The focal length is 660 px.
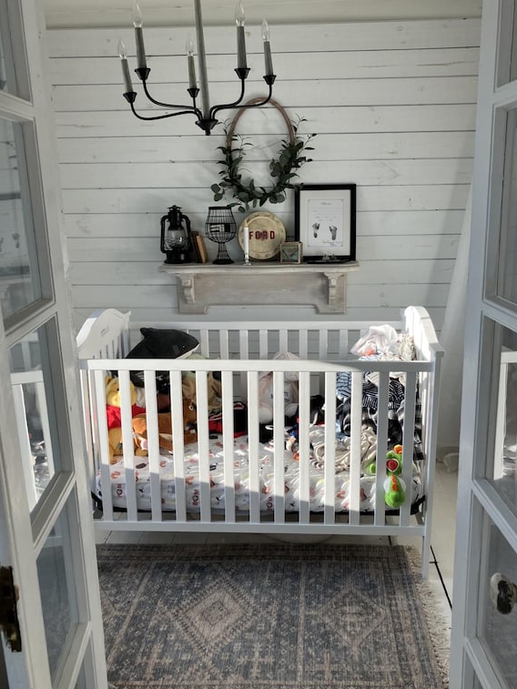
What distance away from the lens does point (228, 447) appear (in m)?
2.49

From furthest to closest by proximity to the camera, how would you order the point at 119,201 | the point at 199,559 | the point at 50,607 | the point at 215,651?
the point at 119,201 > the point at 199,559 > the point at 215,651 > the point at 50,607

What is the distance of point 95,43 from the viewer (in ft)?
9.78

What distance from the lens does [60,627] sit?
1180mm

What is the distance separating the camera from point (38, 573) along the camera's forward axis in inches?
41.5

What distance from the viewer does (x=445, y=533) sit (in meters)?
2.89

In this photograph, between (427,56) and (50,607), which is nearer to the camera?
(50,607)

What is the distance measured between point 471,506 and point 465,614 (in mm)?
235

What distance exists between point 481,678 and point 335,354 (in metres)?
2.37

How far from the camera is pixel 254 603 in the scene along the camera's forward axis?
2.39 m

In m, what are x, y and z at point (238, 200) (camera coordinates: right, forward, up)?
(-0.09, 3.20, 0.69)

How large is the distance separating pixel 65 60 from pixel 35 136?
221 cm

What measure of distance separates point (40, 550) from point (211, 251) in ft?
8.09

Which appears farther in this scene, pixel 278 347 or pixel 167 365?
pixel 278 347

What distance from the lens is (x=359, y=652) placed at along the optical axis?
2134 millimetres

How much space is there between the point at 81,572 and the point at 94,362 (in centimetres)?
135

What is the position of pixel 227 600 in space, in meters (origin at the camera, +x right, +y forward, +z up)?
(-0.11, 2.42, -0.93)

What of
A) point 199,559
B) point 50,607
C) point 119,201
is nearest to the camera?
point 50,607

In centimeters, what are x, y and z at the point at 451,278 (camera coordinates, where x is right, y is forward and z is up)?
(97, 333, 33)

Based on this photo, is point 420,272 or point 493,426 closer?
point 493,426

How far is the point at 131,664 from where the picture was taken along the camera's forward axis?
212cm

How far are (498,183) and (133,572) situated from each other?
6.87ft

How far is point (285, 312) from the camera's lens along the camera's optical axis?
11.3ft
